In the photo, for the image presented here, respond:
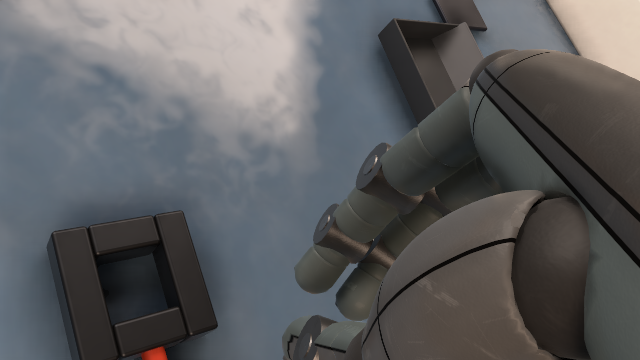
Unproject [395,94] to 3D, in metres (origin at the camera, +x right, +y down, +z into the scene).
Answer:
(0.088, -0.100, 0.631)

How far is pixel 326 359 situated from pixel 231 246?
29.3cm

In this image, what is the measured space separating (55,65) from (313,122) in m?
0.236

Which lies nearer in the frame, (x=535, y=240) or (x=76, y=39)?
(x=535, y=240)

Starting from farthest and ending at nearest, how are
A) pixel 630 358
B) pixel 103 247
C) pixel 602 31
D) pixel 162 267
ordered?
pixel 602 31, pixel 162 267, pixel 103 247, pixel 630 358

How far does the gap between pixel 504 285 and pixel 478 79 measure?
0.066 metres

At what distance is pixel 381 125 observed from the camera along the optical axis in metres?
0.594

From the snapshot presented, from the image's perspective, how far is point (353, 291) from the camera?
205 millimetres

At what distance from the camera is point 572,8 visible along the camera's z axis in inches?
36.96

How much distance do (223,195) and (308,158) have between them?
0.335 feet

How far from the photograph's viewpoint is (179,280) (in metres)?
0.371

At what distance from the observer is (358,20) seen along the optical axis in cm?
65.7

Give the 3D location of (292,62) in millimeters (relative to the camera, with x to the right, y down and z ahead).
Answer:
(-29, -123, 564)

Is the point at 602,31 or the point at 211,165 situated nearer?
the point at 211,165

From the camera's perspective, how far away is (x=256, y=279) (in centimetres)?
43.3

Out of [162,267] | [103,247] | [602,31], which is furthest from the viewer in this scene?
[602,31]

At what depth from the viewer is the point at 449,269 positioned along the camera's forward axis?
0.302ft

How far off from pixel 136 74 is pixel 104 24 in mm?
53

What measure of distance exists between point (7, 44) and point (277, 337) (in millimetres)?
306

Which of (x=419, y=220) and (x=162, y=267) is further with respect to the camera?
(x=162, y=267)

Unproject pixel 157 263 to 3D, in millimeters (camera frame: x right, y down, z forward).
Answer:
(-118, 60, 389)

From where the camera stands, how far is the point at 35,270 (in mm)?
353

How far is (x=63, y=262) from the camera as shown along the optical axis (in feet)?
1.106
